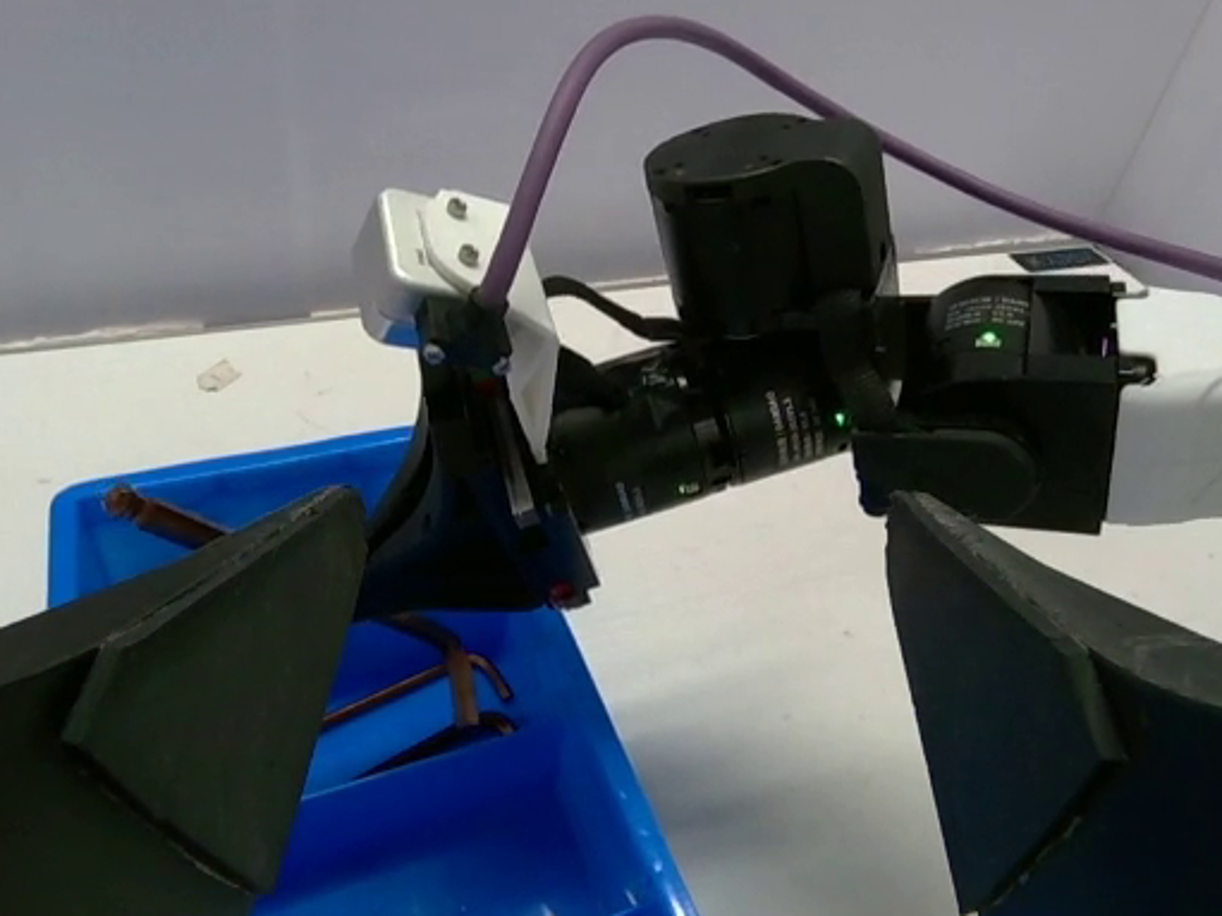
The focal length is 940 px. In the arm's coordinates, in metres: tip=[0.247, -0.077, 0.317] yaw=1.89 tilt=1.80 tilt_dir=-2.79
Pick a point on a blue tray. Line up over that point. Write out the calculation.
Blue tray: at (510, 852)
Spot straight below the gripper: below the image
Gap right in the image ≈ -0.012 m
Gap up in the image ≈ 0.097 m
Image right, in the arm's axes = (cos(yaw), sin(yaw)) = (cos(1.89), sin(1.89)) = (-0.314, 0.949)
Image up, in the arm's axes = (-sin(yaw), cos(yaw)) = (-0.949, -0.314)
Move = gap right · image right + gap up · image up = -0.012 · (-0.314, 0.949) + 0.097 · (-0.949, -0.314) = (-0.088, -0.042) m
Target = tip + move = (0.247, -0.077) + (-0.088, -0.042) = (0.159, -0.119) m
Distance to move = √((-0.088)² + (-0.042)²) = 0.098 m
Lined up before the move (within 0.02 m)? 0.098 ≥ 0.02, so no
